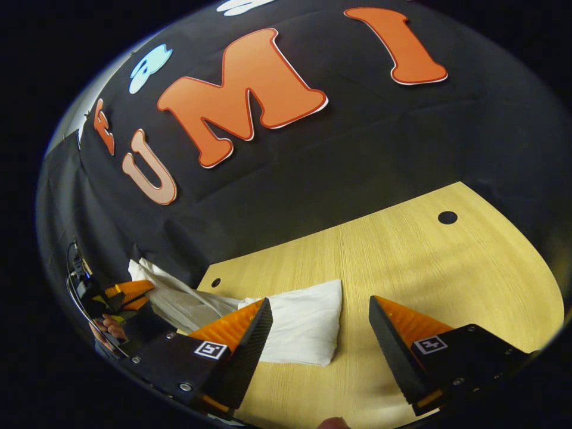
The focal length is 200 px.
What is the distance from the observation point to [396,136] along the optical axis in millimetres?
356

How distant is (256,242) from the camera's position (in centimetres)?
68.4

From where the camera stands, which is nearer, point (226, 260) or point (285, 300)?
point (285, 300)

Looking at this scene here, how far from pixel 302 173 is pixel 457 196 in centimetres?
44.5

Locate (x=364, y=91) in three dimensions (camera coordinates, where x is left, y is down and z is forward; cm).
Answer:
(-15.1, -29.9, 29.8)

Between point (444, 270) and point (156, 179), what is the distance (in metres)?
0.846

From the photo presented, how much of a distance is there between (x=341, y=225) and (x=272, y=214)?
0.217 meters

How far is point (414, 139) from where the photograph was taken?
1.143ft

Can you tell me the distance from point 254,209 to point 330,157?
286 millimetres

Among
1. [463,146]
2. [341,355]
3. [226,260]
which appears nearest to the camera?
[341,355]

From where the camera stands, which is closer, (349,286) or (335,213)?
(349,286)

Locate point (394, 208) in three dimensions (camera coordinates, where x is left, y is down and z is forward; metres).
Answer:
(-0.313, -0.020, 0.489)

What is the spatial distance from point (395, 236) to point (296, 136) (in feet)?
1.188

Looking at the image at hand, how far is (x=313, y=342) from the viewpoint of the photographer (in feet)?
0.912

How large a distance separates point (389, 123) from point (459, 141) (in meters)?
0.225

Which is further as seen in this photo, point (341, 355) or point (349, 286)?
point (349, 286)

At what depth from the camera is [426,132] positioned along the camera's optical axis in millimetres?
327

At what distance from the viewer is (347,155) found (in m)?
0.415

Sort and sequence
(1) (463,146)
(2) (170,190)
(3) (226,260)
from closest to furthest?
(1) (463,146) → (2) (170,190) → (3) (226,260)

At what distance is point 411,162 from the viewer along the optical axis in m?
0.393

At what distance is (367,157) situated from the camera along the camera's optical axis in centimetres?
40.9

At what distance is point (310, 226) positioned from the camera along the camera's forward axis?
59.3 cm

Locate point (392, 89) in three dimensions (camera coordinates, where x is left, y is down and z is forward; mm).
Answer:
(-214, -313, 278)
